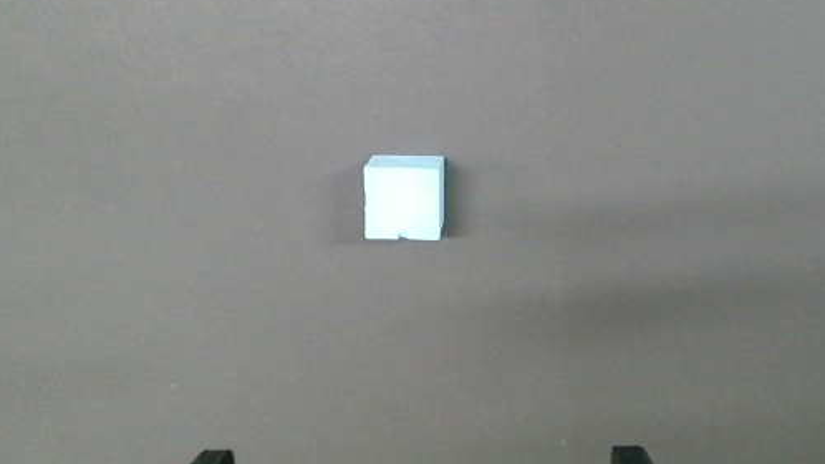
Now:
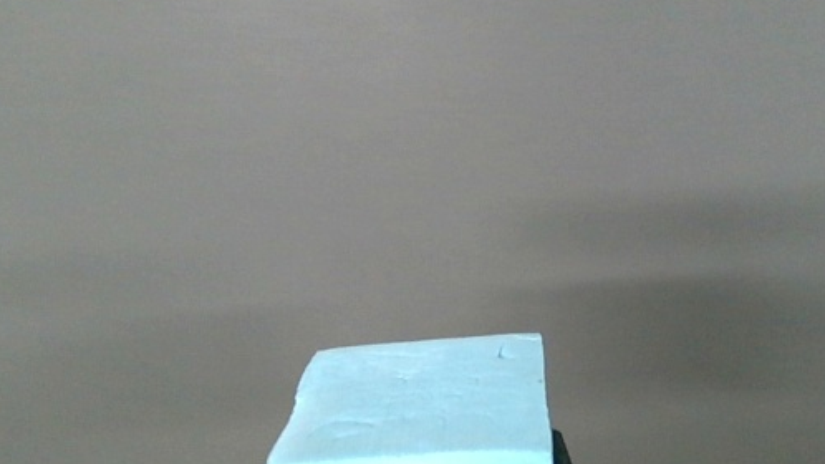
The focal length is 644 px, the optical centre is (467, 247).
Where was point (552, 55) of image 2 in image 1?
[723, 13]
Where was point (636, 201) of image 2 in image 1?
[775, 115]
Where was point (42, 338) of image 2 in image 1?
[328, 232]
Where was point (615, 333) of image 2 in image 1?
[755, 211]
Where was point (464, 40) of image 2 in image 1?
[663, 3]
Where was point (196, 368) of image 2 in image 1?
[447, 250]
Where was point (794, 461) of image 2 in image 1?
out of view
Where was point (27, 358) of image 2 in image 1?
[315, 249]
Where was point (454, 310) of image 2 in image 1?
[643, 198]
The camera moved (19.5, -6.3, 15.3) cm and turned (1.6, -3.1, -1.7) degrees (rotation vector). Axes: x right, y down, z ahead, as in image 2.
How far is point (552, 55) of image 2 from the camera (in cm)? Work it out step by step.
Match in image 1: (723, 13)
Lens distortion: small
Corrected for the turn = (723, 13) rotated by (-1.6, 3.1, 1.7) degrees = (768, 36)
Shift in x = 768 − 552 = 216 px
Pixels from centre = 768 − 467 = 301 px
Depth = (focal length × move right − pixels from centre × move ahead) / shift = (644 × 19.5 − 301 × 15.3) / 216 = (12558 − 4605.3) / 216 = 7952.7 / 216 = 36.8 cm
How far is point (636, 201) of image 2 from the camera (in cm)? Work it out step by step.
Match in image 1: (775, 115)
Lens distortion: small
Corrected for the turn = (775, 115) rotated by (-1.6, 3.1, 1.7) degrees = (821, 140)
Shift in x = 821 − 636 = 185 px
Pixels from centre = 821 − 467 = 354 px
Depth = (focal length × move right − pixels from centre × move ahead) / shift = (644 × 19.5 − 354 × 15.3) / 185 = (12558 − 5416.2) / 185 = 7141.8 / 185 = 38.6 cm
